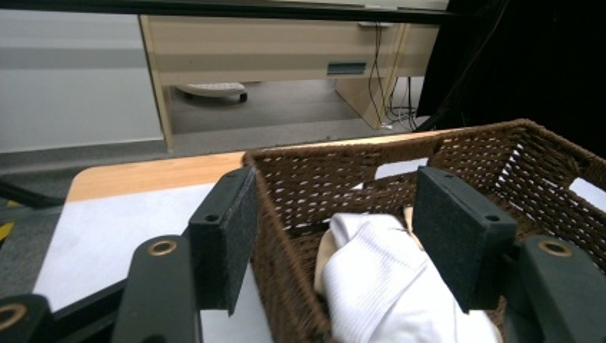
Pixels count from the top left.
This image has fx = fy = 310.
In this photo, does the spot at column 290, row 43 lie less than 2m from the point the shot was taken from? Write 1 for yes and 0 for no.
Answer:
1
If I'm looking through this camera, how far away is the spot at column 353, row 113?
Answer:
about 2.00m
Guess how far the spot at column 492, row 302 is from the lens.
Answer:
about 0.07m
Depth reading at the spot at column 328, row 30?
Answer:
about 1.43m
